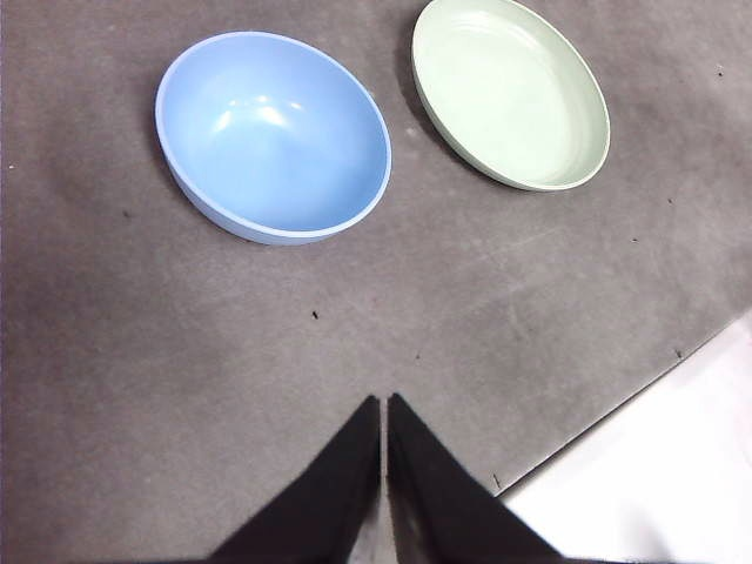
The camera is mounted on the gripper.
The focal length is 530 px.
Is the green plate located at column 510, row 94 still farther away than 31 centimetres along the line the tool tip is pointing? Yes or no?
yes
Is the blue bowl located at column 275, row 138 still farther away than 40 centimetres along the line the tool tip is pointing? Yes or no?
no
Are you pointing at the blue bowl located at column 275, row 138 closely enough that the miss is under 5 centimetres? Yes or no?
no
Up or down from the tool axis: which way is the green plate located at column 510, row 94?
up
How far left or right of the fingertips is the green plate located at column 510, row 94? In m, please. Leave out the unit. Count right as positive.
0.112
